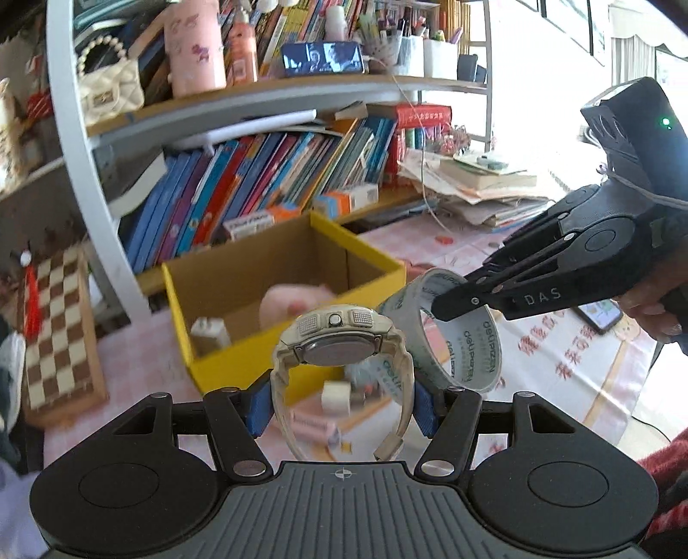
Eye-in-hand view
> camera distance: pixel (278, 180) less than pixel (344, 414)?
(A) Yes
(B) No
B
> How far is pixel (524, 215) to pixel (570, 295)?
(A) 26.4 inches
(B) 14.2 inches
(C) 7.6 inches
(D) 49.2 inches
A
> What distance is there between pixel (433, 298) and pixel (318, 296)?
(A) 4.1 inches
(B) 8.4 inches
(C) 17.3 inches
B
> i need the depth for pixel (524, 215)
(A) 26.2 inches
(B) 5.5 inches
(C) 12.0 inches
A
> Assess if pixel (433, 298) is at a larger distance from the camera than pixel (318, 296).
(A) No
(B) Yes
A
